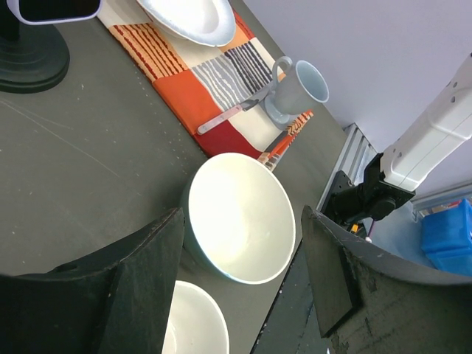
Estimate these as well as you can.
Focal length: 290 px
The stand near (35, 57) and the mug: which is further from the camera? Answer in JSON.

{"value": "mug"}

Is the mug more than 0.05 m wide, edge to edge? Answer in JSON.

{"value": true}

